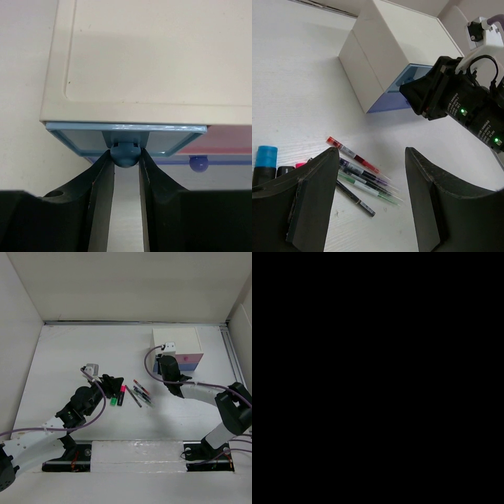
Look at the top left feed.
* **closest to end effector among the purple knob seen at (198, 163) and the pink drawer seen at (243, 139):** The pink drawer.
